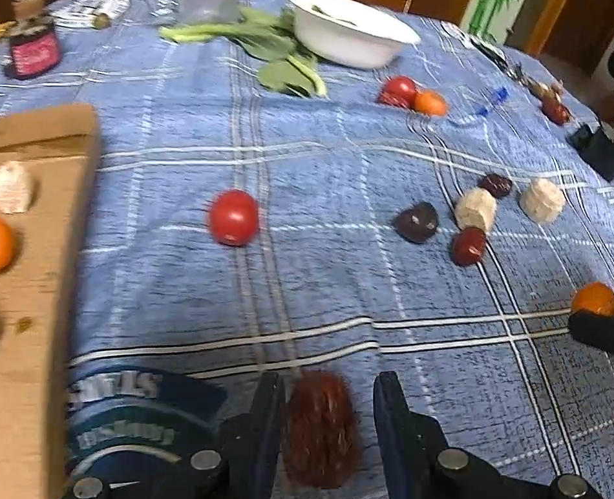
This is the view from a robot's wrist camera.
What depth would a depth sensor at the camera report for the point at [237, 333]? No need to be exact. 19 cm
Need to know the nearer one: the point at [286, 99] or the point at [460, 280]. the point at [460, 280]
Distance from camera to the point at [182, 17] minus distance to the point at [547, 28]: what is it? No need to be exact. -44 cm
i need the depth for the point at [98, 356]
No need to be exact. 16 cm
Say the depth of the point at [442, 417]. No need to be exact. 18 cm
